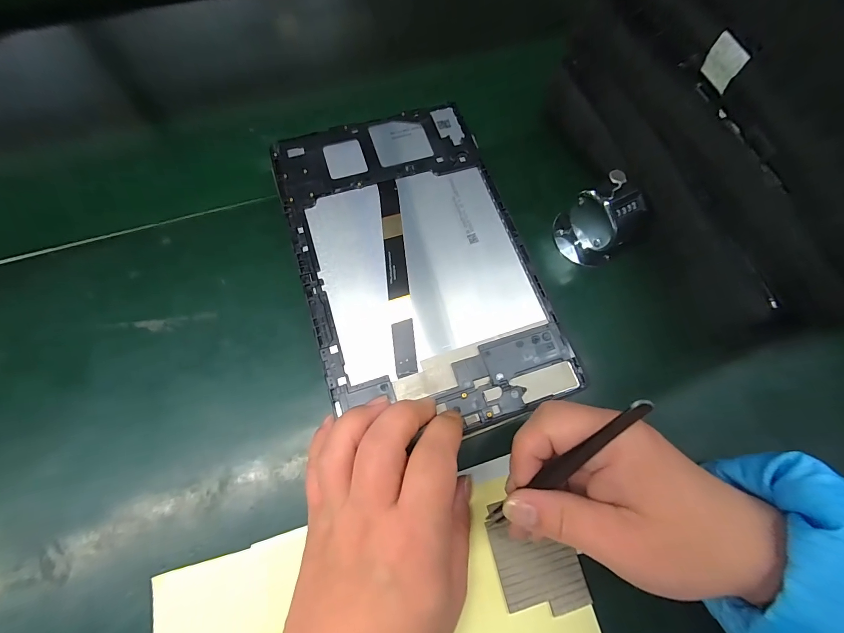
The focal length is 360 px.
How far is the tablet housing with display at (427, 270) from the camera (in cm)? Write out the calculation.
Edge pixels: (388, 119), (469, 436)
True size ≈ 22.5 cm
Size in pixels = √((469 - 388)² + (436 - 119)²) = 327 px
Depth = focal length · true size / size in pixels = 360 · 22.5 / 327 = 24.8 cm
